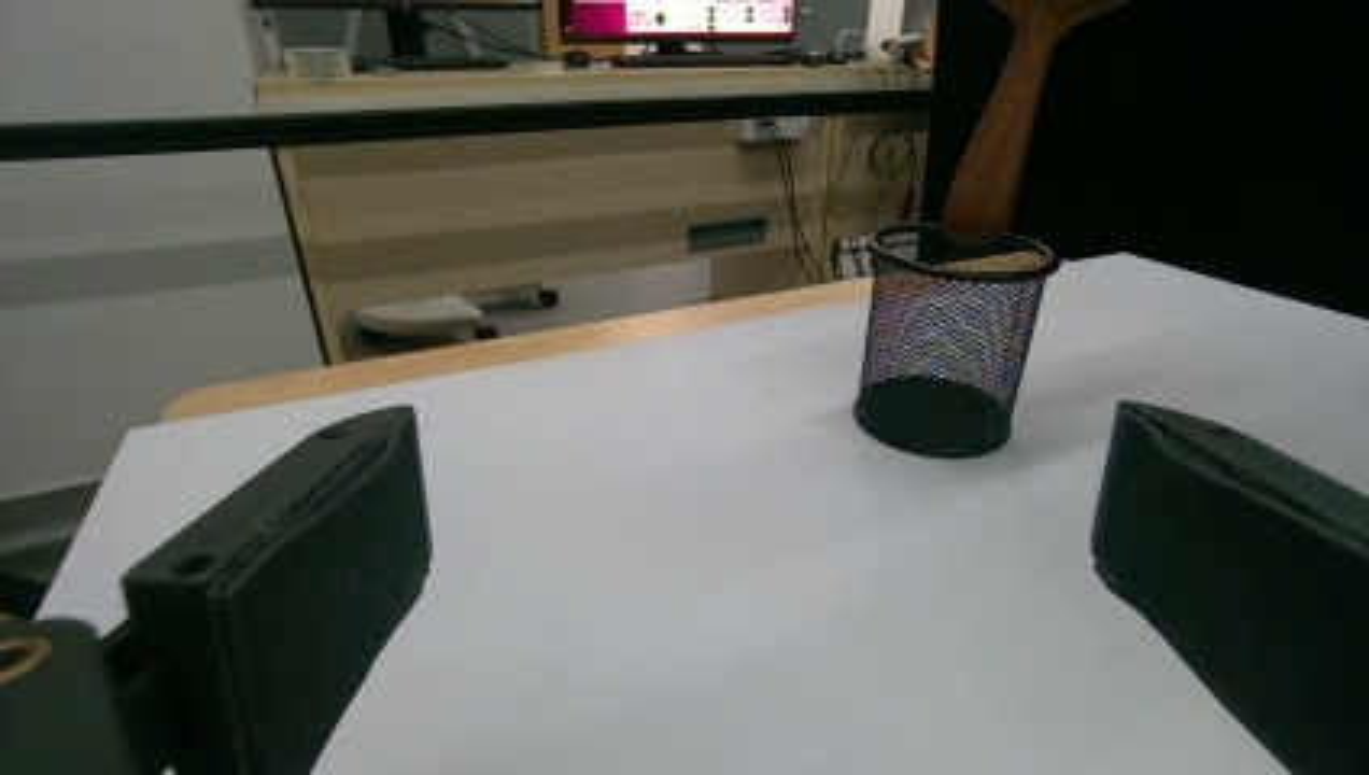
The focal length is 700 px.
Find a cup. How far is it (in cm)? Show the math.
Pixel: (957, 292)
Edges: (870, 332), (1024, 352)
Size in the image = √((1024 - 870)² + (352 - 332)²) = 155 px
Actual size ≈ 7.2 cm
Distance = focal length × actual size / size in the image = 700 × 7.2 / 155 = 32.5 cm
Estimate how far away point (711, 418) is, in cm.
38.9
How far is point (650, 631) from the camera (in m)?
0.25
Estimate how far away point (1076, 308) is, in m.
0.54
